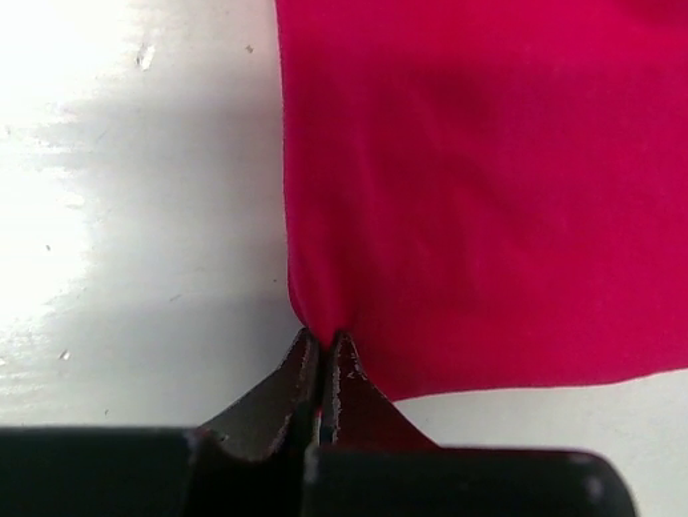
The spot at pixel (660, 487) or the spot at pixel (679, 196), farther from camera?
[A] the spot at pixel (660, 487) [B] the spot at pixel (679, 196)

[A]

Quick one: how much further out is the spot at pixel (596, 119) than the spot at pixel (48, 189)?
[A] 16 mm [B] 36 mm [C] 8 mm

[B]

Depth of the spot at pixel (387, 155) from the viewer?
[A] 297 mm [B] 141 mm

[B]

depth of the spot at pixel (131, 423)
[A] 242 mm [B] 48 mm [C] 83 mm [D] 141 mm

[D]

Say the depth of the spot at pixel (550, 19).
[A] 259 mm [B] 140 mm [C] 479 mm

[B]

